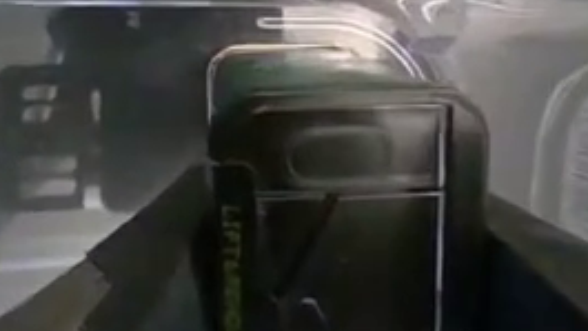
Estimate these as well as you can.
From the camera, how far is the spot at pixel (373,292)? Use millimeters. Looks like 86 mm.
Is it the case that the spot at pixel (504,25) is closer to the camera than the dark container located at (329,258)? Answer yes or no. no
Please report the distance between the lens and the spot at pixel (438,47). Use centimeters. Depth: 16.4 cm.
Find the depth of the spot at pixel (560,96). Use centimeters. It's roughly 17.2 cm from the lens.
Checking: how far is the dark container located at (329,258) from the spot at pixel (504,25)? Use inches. They're about 4.0 in apart.
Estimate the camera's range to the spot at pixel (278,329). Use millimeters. 87 mm.
